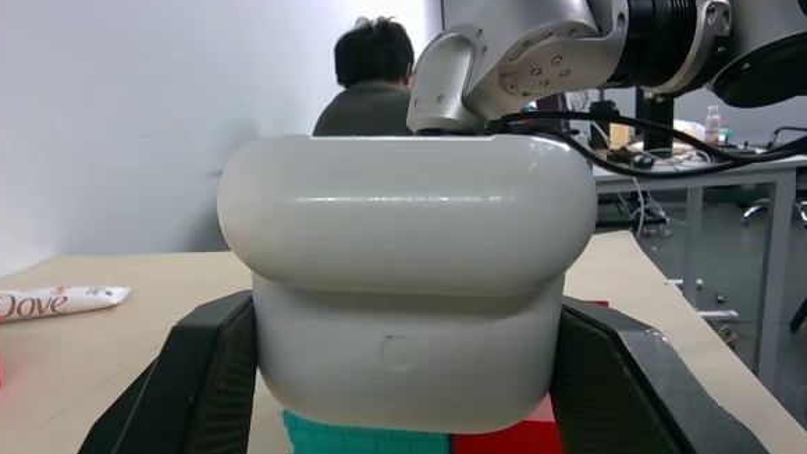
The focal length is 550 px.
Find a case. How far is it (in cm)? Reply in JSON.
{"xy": [404, 288], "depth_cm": 7.9}
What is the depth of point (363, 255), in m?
0.076
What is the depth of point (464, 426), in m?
0.088
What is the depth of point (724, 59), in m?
0.287
